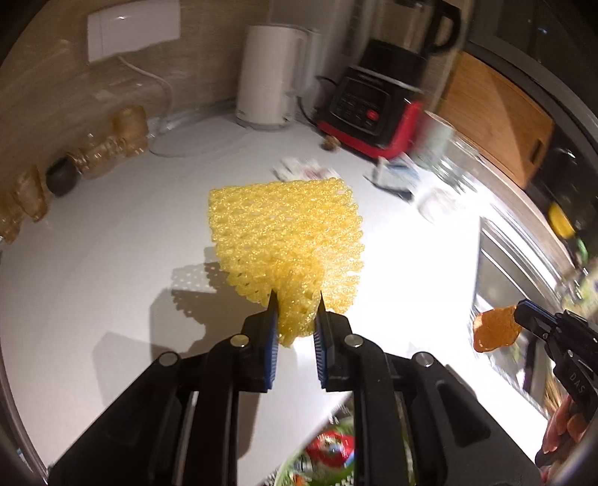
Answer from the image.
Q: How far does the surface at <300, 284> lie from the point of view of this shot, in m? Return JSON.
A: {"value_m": 0.108}
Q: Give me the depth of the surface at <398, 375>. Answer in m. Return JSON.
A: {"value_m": 0.064}
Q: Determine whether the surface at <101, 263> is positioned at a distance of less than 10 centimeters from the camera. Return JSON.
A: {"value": false}
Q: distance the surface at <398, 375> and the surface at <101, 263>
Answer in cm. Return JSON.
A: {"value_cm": 32.1}
